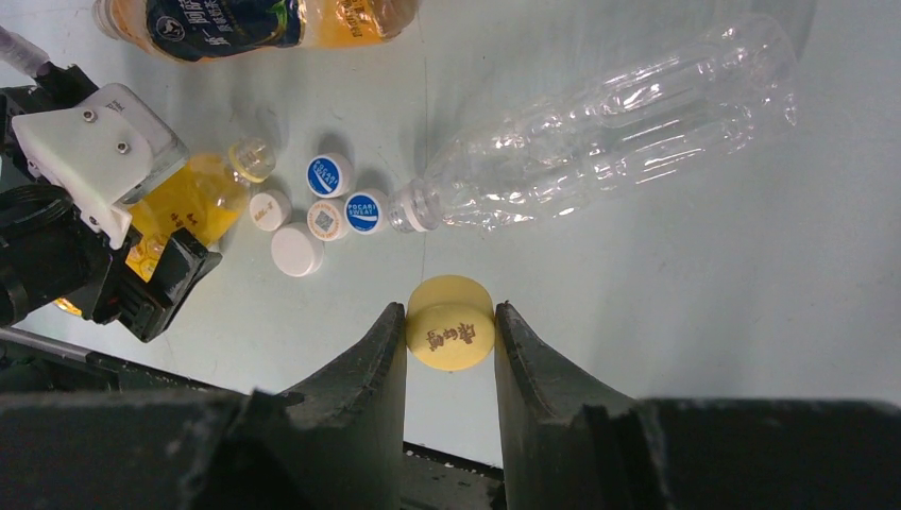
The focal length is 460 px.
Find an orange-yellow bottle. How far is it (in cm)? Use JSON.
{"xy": [192, 31], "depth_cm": 27.1}
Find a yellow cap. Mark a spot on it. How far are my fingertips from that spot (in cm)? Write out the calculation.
Where the fingertips would meet: pixel (452, 310), depth ≈ 14.9 cm
Yellow cap: pixel (448, 307), depth ≈ 13.0 cm
Ahead = object depth - fingertip depth = 13.0 - 14.9 = -1.9 cm
Right of the fingertips ≈ -0.1 cm
Down from the fingertips ≈ -0.3 cm
Straight-line distance = sqrt(ahead^2 + right^2 + down^2) = sqrt((-1.9)^2 + (-0.1)^2 + (-0.3)^2) = 1.9 cm
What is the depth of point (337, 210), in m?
0.317
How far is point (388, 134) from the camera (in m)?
0.306
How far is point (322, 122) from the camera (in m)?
0.318
